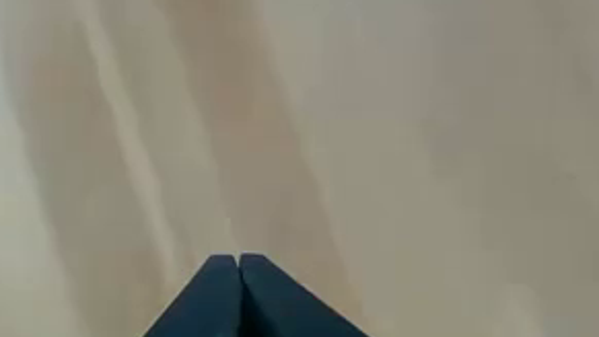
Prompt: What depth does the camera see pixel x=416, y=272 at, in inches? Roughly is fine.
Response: Estimated at 15 in.

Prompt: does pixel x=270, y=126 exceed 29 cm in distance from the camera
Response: yep

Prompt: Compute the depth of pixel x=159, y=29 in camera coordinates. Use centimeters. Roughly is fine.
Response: Roughly 36 cm from the viewpoint.

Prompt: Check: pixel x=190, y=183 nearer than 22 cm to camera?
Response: nope

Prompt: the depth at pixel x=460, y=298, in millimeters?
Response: Roughly 383 mm from the viewpoint.

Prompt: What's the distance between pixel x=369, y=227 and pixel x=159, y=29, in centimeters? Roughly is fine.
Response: ~16 cm

